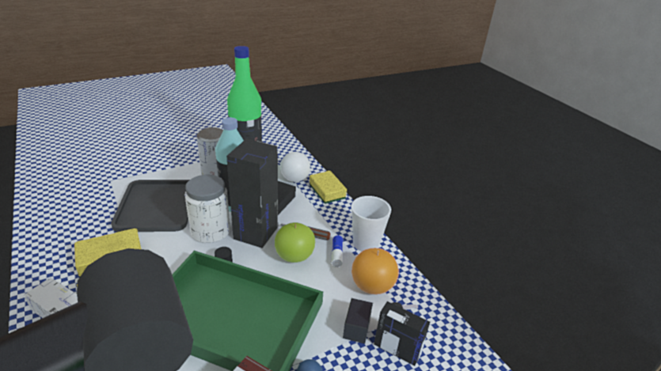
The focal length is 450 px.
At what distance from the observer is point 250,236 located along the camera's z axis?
0.89 meters

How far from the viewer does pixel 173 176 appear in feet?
3.56

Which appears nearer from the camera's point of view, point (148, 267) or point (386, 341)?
point (148, 267)

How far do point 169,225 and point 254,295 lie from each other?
256 mm

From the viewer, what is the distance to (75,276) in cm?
80.9

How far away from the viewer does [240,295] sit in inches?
31.17

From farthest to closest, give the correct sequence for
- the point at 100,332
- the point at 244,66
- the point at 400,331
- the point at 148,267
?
the point at 244,66, the point at 400,331, the point at 148,267, the point at 100,332

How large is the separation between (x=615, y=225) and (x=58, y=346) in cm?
248.5

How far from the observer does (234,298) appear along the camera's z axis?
78.5 centimetres

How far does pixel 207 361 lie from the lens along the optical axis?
26.95 inches

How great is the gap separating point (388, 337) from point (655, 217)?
2251mm

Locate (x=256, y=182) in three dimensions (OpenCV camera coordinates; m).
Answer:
(-0.133, -0.006, 0.811)

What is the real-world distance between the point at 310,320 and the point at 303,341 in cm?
3.4

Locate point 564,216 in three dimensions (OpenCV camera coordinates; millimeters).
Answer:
(1169, 155, 2285)

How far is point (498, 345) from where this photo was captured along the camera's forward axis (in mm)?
1620

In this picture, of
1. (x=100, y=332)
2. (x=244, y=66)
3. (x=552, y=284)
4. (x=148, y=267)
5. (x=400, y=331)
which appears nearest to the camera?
(x=100, y=332)

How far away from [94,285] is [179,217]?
56.1 centimetres

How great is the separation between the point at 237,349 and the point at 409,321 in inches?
10.61

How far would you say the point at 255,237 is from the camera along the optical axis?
88.8cm

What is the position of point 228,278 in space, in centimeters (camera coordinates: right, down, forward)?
(-18.6, 17.0, 82.2)

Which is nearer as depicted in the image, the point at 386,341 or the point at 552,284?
the point at 386,341

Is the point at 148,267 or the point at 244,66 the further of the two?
the point at 244,66

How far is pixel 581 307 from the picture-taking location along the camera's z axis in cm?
179.4
